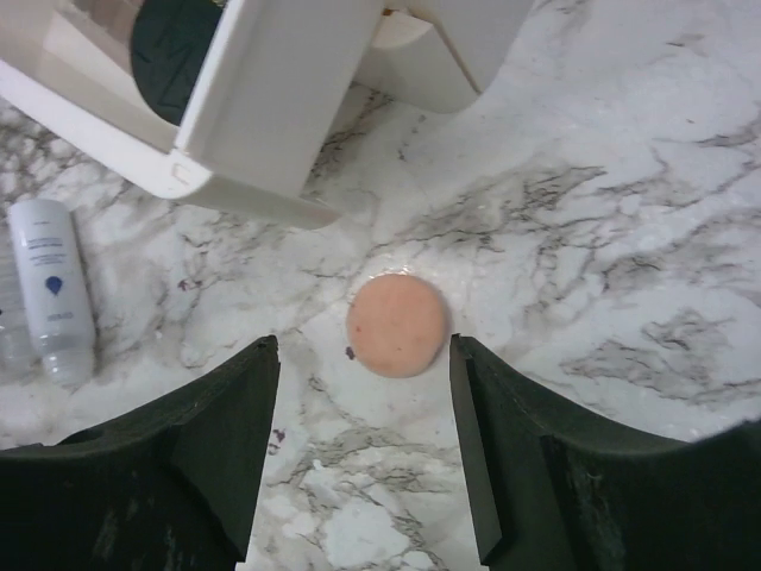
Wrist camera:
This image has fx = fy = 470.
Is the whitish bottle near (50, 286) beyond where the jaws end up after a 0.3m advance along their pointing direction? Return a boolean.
False
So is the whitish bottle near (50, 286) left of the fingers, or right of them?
left
